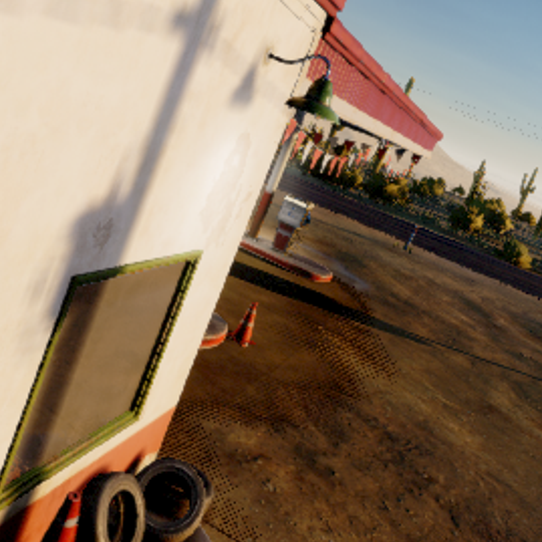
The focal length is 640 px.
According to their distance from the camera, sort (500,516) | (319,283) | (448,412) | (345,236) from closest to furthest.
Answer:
(500,516) < (448,412) < (319,283) < (345,236)

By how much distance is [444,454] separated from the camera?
9.97 m

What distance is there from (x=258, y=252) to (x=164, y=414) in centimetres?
1094

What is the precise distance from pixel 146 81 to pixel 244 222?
269 centimetres

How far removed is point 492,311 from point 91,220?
18.9 m

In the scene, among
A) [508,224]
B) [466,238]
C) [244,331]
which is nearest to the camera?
[244,331]

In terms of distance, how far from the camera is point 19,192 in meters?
2.96

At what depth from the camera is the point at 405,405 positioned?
11.2 metres

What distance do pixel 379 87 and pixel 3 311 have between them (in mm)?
6498

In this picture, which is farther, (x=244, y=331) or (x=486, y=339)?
(x=486, y=339)

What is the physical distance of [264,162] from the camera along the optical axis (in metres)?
5.82

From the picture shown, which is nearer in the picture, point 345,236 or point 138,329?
point 138,329

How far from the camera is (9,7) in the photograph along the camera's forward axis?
2.37 metres

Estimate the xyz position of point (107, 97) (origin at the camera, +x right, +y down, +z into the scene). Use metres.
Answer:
(-0.84, -0.91, 3.22)

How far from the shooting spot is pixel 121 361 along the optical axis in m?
5.07

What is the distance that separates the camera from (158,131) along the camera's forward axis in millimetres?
3844

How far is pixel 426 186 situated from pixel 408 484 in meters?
49.1

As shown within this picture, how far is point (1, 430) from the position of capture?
3823 millimetres

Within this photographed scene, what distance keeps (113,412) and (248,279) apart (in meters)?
9.44

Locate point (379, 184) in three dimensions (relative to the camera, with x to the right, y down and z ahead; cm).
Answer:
(651, -542, 3834)

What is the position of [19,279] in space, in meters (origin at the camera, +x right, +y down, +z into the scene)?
(-1.27, 0.02, 3.29)

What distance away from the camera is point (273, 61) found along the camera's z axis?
494 centimetres

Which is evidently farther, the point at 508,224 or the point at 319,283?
the point at 508,224
